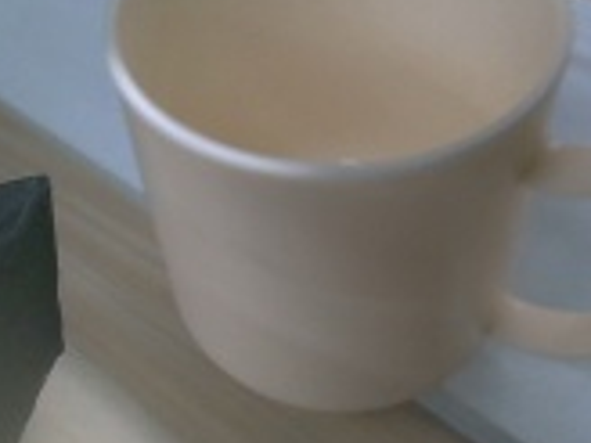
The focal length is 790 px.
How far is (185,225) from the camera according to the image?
0.144 metres

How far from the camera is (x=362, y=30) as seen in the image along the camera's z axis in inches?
7.13

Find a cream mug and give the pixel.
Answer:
(347, 135)

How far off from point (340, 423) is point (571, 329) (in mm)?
61

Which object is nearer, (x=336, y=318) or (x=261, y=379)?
(x=336, y=318)

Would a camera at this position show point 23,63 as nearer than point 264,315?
No

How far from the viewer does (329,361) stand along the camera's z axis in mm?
163

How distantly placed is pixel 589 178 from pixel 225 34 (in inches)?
3.29

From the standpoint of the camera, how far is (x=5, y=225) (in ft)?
0.275

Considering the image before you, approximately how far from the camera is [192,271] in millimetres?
159

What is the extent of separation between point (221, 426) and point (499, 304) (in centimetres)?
7.6

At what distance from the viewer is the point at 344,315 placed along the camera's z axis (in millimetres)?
148

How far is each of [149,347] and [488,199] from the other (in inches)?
4.69

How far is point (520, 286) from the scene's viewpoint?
0.206 metres

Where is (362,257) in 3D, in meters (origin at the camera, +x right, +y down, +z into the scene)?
(0.011, 0.006, 0.132)

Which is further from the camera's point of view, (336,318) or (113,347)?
(113,347)

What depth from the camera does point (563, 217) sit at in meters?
0.217

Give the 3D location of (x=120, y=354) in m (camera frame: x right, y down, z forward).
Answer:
(-0.048, 0.037, 0.218)
